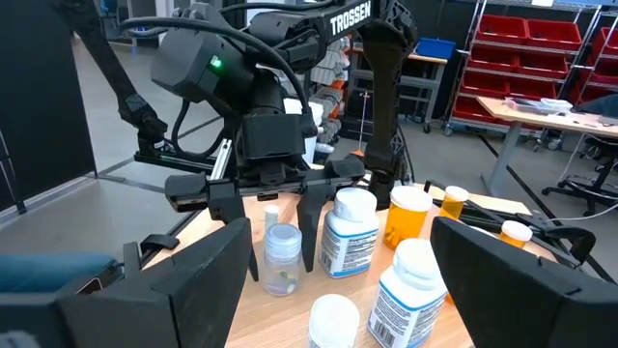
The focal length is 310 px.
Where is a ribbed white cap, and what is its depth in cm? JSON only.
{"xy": [354, 199], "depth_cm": 29.0}
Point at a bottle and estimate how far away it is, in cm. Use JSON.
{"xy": [410, 288], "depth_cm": 22.0}
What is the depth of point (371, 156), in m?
0.669
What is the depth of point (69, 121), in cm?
202.6
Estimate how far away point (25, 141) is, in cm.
181.1
